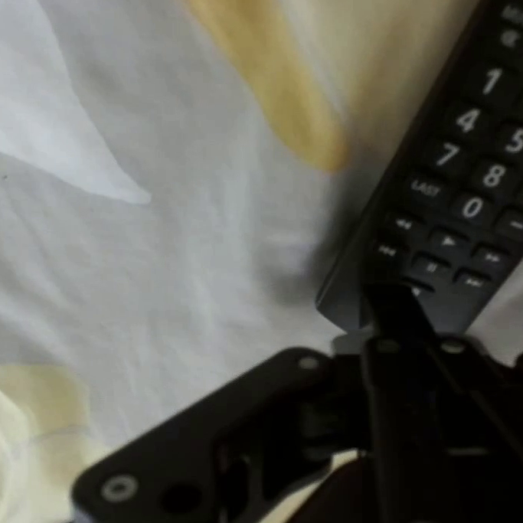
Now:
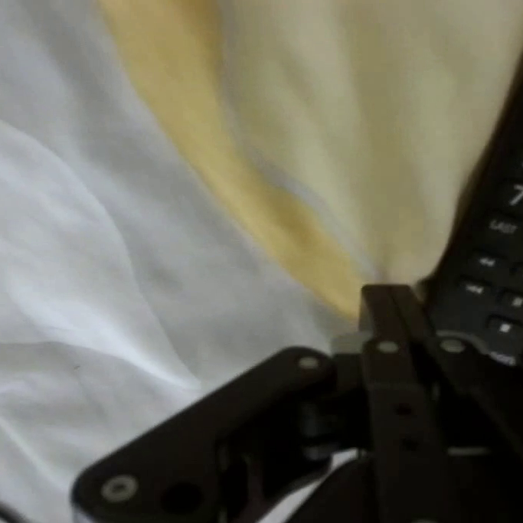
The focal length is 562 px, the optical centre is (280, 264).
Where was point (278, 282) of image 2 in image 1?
[231, 96]
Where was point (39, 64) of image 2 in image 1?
out of view
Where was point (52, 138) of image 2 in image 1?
out of view
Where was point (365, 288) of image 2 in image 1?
moved
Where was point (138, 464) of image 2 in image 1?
on the gripper
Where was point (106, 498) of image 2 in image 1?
on the gripper
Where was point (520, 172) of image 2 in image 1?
moved
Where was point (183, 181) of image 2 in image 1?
out of view
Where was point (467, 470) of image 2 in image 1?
on the gripper
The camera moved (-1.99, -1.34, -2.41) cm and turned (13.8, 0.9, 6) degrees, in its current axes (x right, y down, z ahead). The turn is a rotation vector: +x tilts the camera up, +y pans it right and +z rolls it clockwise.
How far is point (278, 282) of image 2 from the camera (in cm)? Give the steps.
Match in image 1: (231, 96)
Lens distortion: small
Corrected for the turn = (231, 96) rotated by (-13.8, -0.9, -6) degrees = (214, 242)
Disparity in x = 214 − 278 = -64 px
Pixels from centre = 214 − 280 = -66 px
Depth = (focal length × move right − pixels from centre × move ahead) ÷ disparity = (562 × (-1.99) − (-66) × (-2.41)) ÷ (-64) = (-1118.38 − 159.06) ÷ (-64) = -1277.44 ÷ (-64) = 20.0 cm
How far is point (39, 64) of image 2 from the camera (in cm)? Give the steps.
Match in image 1: out of view, so can't triangulate
Depth by eye ≈ 18.1 cm
